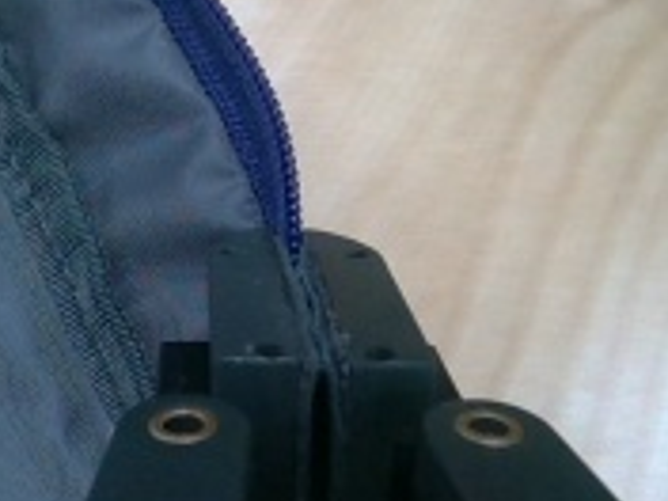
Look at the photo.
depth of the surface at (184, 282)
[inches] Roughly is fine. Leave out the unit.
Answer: 5
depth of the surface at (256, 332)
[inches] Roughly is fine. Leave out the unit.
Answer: 3
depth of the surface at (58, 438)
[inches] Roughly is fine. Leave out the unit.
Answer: 4
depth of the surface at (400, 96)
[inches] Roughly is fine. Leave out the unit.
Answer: 6
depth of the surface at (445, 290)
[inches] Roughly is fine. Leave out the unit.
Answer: 6
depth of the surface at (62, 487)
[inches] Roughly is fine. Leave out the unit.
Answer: 4
